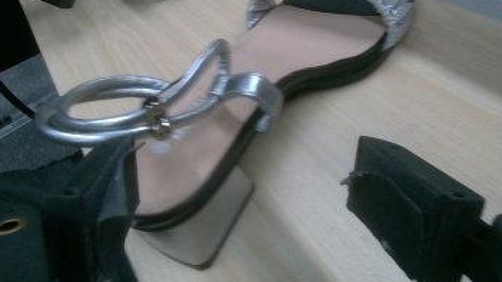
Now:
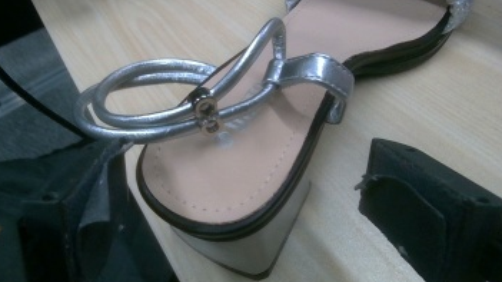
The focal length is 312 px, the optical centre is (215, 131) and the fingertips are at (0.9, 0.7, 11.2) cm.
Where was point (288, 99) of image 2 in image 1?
[229, 110]
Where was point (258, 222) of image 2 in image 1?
[182, 213]
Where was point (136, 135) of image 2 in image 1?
[93, 138]
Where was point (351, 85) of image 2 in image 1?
[277, 100]
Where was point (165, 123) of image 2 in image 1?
[120, 127]
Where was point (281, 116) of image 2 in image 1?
[220, 125]
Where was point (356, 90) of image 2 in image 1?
[302, 102]
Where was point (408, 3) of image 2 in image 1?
[354, 22]
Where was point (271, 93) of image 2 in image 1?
[215, 104]
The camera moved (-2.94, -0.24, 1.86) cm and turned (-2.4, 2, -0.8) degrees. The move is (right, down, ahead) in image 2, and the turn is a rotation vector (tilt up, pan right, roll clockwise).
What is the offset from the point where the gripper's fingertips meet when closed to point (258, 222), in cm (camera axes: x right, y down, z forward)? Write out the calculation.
In image 1: (182, 213)
Lens distortion: small
Corrected for the turn = (182, 213) rotated by (2.4, -2, 0.8) degrees = (170, 199)
Parallax in x = 170 - 258 = -88 px
Pixels from centre = 170 - 215 = -45 px
Depth = (focal length * move right - pixels from centre * move ahead) / parallax = (312 * (-2.94) - (-45) * 1.86) / (-88) = (-917.28 - (-83.7)) / (-88) = -833.58 / (-88) = 9.5 cm
Right of the camera = (x - centre x) * depth / focal length = (258 - 215) * 9.5 / 312 = 1.3 cm
Down from the camera = (y - centre y) * depth / focal length = (222 - 131) * 9.5 / 312 = 2.8 cm
Offset = (right, down, depth) - fingertips = (1.3, 2.8, 9.5) - (0.9, 0.7, 11.2) = (0.4, 2.1, -1.7) cm
Between the fingers? maybe
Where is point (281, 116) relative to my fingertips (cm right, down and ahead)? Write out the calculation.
In image 1: (220, 125)
Lens distortion: small
Corrected for the turn = (220, 125) rotated by (2.4, -2, 0.8) degrees = (209, 112)
Parallax in x = 209 - 281 = -72 px
Pixels from centre = 209 - 215 = -6 px
Depth = (focal length * move right - pixels from centre * move ahead) / parallax = (312 * (-2.94) - (-6) * 1.86) / (-72) = (-917.28 - (-11.16)) / (-72) = -906.12 / (-72) = 12.6 cm
Right of the camera = (x - centre x) * depth / focal length = (281 - 215) * 12.6 / 312 = 2.7 cm
Down from the camera = (y - centre y) * depth / focal length = (116 - 131) * 12.6 / 312 = -0.6 cm
Offset = (right, down, depth) - fingertips = (2.7, -0.6, 12.6) - (0.9, 0.7, 11.2) = (1.8, -1.3, 1.4) cm
Between the fingers? no
